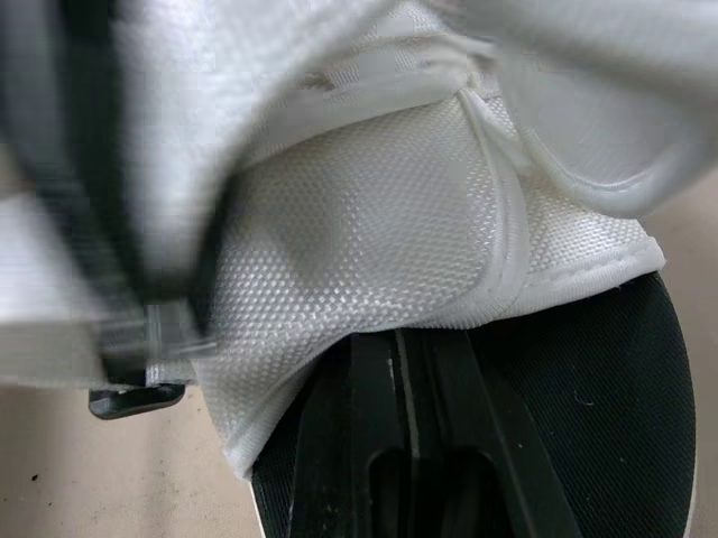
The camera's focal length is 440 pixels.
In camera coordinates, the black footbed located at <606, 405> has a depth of 0.088 metres.
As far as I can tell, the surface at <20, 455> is 0.121 metres from the camera.
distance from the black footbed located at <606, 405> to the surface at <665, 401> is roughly 0.012 metres
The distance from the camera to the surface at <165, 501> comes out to 0.108 metres.
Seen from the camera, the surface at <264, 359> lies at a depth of 0.068 metres.
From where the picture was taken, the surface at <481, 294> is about 0.070 metres away.
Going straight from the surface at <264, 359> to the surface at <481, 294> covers 0.035 metres.
